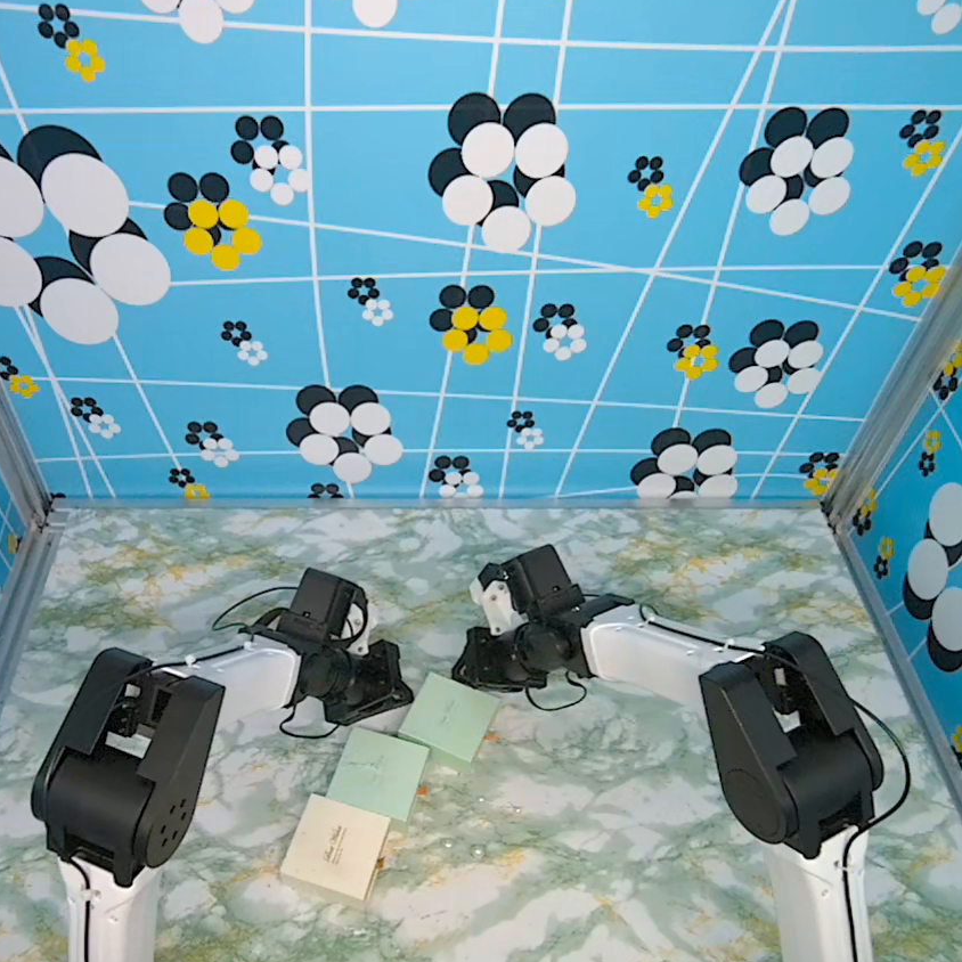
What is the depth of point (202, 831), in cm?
92.0
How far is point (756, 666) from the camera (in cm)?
61.4
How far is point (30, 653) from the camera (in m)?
1.072
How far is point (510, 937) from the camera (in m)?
0.850
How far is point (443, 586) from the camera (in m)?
1.142
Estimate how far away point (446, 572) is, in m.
1.152
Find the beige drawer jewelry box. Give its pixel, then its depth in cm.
(336, 849), 86.7 cm
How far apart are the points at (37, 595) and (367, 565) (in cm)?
45.4
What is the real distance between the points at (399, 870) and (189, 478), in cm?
65.3
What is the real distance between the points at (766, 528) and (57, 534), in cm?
101.9
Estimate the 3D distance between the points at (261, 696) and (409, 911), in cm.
31.9
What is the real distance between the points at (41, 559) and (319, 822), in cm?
59.1
